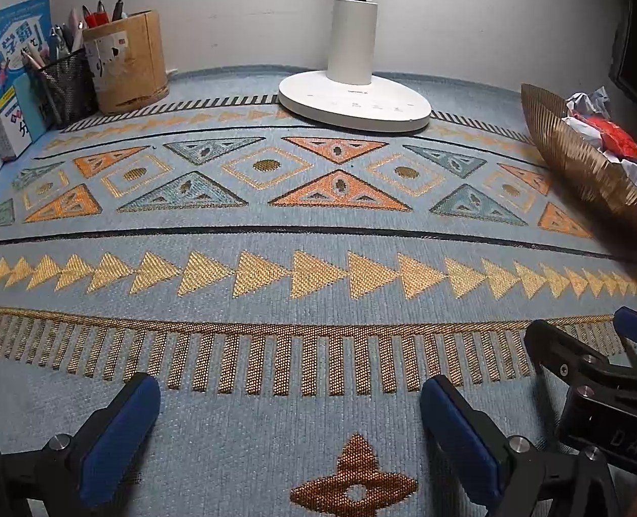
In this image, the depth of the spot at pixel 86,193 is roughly 7 in.
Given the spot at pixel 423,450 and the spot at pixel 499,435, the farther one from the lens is the spot at pixel 423,450.
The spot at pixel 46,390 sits 3 in from the camera.
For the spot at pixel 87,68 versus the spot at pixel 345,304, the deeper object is the spot at pixel 87,68.
